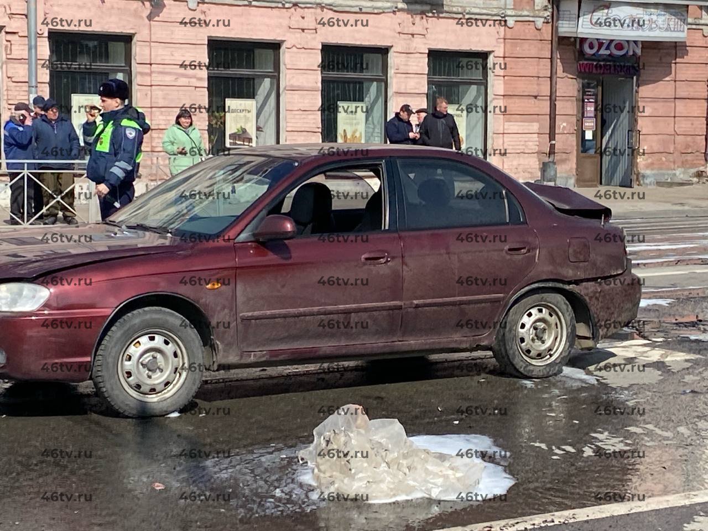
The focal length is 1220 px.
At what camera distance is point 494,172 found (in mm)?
7898

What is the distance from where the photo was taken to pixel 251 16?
23422 mm

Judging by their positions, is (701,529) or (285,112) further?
(285,112)

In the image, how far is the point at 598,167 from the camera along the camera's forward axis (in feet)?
94.7

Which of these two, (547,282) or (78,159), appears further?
(78,159)

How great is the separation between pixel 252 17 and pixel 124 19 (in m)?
2.67

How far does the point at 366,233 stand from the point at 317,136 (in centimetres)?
1738

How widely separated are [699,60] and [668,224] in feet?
35.5

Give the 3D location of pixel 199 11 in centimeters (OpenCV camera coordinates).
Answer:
(-289, -477, 2286)

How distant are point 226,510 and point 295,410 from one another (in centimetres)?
190

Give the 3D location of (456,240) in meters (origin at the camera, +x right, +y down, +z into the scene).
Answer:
(0.64, -0.15, 7.57)

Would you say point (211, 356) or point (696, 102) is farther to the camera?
point (696, 102)

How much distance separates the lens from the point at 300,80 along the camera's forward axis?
24172mm

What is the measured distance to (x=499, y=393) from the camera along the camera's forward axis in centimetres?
760

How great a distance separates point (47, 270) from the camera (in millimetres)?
6457

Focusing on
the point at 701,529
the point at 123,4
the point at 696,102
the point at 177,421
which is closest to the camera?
the point at 701,529

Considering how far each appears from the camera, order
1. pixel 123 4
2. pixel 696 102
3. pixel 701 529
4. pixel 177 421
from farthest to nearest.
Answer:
pixel 696 102
pixel 123 4
pixel 177 421
pixel 701 529

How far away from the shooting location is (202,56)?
22.9 metres

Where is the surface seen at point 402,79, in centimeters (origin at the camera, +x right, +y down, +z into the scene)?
(102, -387, 2536)

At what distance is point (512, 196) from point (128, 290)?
8.77ft

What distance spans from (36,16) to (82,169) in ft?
13.7

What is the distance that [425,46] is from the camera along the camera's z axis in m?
25.6

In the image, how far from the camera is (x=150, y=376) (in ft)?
22.2
